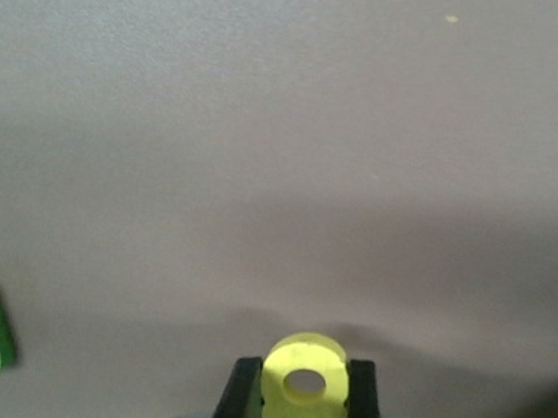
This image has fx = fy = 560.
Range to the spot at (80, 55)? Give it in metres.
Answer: 0.187 m
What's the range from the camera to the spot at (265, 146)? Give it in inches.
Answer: 7.2 in
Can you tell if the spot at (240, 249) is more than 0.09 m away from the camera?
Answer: yep
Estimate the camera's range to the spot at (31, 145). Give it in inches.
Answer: 7.6 in
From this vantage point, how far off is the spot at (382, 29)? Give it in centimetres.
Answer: 17.1 cm
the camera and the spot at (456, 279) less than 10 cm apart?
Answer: nope
